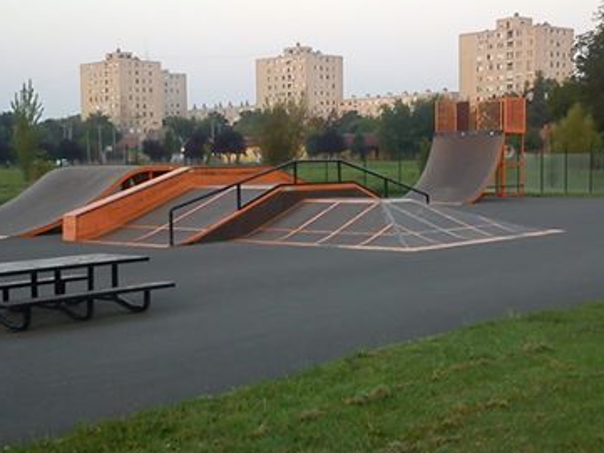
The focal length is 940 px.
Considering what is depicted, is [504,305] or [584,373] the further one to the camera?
[504,305]

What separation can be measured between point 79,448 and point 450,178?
113ft

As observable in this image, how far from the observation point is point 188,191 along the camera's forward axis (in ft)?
88.6

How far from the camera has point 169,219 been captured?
22.0 meters

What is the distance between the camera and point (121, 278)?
1539 centimetres

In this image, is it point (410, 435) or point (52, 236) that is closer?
point (410, 435)

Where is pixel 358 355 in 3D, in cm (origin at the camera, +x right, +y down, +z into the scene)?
(49, 111, 810)

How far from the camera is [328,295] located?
12.7m

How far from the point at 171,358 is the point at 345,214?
14.4 meters

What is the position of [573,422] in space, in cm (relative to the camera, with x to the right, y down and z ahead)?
(165, 119, 570)

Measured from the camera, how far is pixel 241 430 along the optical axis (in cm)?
582

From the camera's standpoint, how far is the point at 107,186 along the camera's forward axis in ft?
87.5

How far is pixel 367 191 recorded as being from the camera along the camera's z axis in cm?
2797

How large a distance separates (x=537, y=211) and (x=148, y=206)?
13.6 metres

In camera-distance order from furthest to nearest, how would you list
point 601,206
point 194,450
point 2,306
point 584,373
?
point 601,206, point 2,306, point 584,373, point 194,450

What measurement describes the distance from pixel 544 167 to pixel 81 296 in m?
37.3

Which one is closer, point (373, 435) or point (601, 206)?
point (373, 435)

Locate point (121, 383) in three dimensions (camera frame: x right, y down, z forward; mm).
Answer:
(-1441, 1257, 7613)

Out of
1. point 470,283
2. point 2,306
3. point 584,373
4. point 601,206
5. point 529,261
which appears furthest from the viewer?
point 601,206

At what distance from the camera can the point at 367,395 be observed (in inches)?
255

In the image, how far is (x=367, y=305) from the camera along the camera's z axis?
11713 millimetres

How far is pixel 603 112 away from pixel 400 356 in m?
52.3

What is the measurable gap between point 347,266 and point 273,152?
80.4ft
